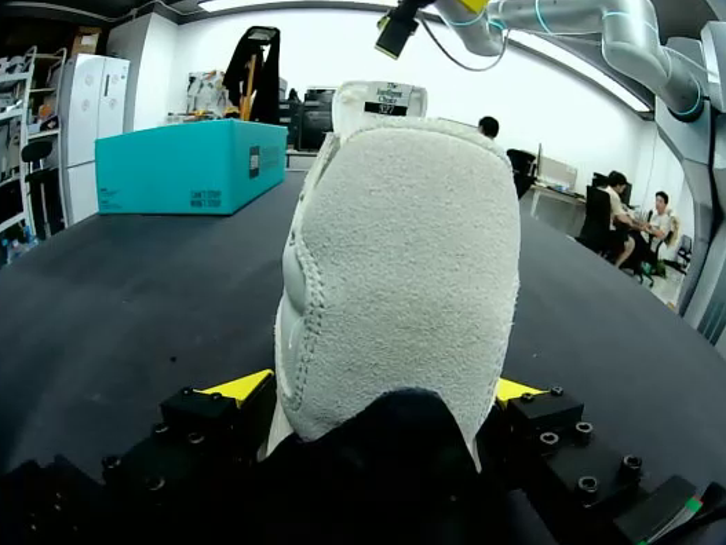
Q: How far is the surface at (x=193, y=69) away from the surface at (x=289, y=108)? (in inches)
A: ~63.5 in
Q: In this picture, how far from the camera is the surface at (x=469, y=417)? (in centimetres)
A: ~6.4 cm
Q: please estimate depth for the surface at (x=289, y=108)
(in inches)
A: ~93.1 in
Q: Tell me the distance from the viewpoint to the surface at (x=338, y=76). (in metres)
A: ~2.554 m
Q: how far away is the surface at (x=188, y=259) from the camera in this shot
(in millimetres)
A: ~253 mm
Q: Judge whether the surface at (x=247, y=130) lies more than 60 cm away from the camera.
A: nope
